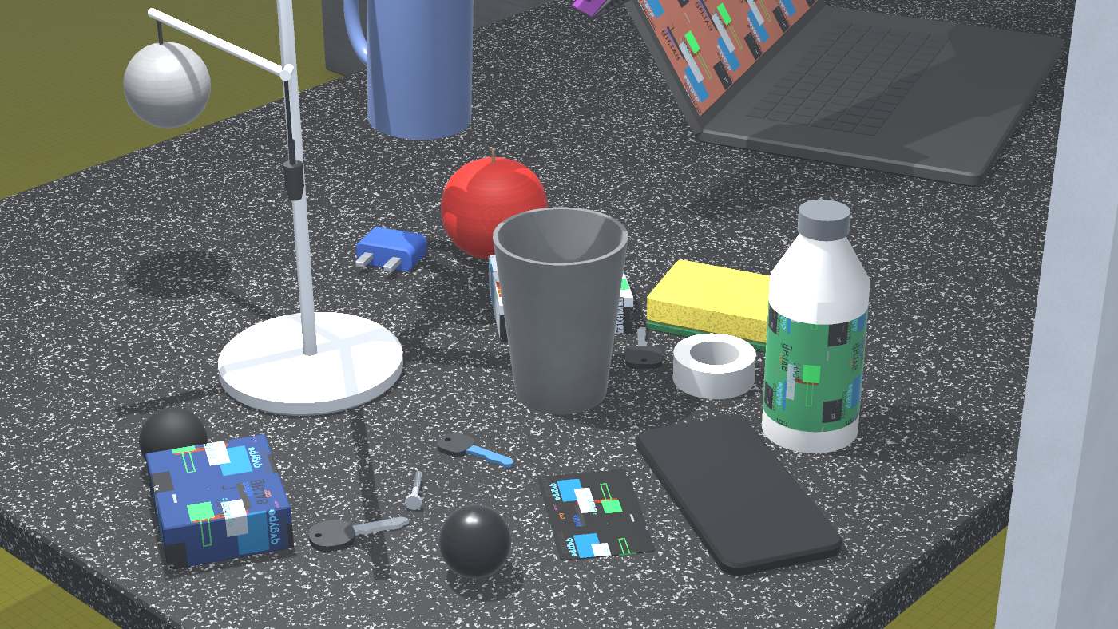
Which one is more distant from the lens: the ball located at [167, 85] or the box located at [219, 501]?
the ball
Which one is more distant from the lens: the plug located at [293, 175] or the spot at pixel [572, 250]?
the spot at pixel [572, 250]
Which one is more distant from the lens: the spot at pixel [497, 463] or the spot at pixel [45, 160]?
the spot at pixel [45, 160]
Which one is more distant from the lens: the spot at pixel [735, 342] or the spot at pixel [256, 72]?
the spot at pixel [256, 72]
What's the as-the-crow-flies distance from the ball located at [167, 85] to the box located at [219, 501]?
0.31 metres
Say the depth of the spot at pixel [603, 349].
1.17 metres
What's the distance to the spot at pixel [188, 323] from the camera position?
1.29 metres
